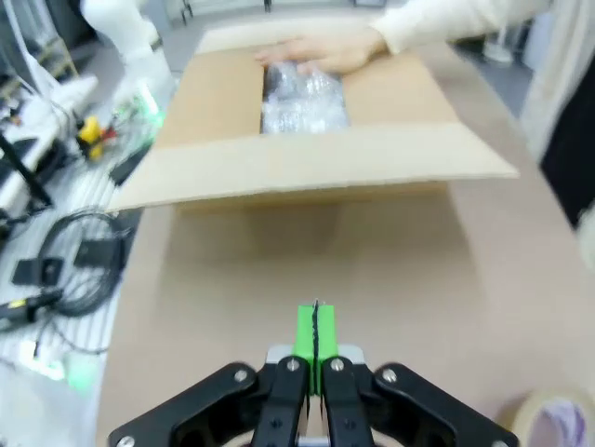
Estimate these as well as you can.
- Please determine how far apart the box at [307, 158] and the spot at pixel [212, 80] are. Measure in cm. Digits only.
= 23.6
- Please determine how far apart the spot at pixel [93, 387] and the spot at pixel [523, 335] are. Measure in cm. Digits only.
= 58.2
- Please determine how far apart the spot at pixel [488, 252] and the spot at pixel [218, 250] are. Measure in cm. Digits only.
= 31.6
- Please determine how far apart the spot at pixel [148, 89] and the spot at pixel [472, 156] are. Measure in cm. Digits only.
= 77.6
